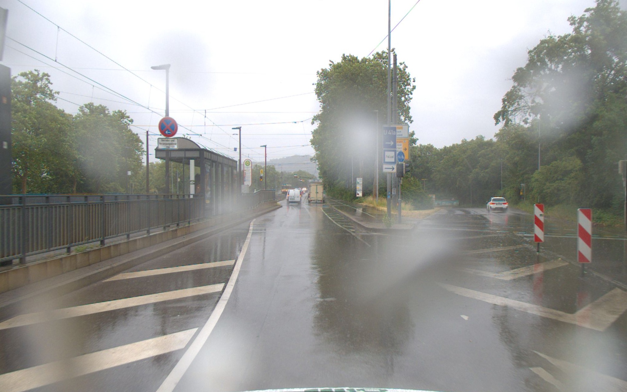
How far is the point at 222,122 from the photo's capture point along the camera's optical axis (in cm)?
1606

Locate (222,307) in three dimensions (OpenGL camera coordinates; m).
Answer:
(-1.30, -1.48, -7.15)

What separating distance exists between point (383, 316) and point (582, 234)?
42.2 ft

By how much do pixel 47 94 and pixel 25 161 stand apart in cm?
757

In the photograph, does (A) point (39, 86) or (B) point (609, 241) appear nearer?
(B) point (609, 241)

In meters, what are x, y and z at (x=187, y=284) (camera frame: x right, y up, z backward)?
(-2.20, -1.46, -8.86)

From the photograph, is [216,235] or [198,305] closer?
[198,305]

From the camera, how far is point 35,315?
6.41 metres

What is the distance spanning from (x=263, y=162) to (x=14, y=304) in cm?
5027

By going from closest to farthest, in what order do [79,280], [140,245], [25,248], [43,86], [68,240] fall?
[25,248]
[79,280]
[68,240]
[140,245]
[43,86]

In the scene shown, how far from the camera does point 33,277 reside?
7634 millimetres

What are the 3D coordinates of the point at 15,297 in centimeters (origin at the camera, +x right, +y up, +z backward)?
(-392, -129, -681)

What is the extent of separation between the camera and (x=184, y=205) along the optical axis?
16519 mm

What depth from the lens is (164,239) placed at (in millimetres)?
14083

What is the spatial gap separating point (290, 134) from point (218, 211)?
442 cm

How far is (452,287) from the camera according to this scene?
29.1 ft

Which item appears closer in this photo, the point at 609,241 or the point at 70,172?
the point at 609,241

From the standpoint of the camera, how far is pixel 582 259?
1021 centimetres

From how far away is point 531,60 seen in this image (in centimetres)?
1434

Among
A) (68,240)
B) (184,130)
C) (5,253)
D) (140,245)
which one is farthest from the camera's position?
(184,130)

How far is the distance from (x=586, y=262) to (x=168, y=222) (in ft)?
35.2

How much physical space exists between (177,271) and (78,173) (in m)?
62.2

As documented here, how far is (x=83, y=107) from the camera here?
77748mm
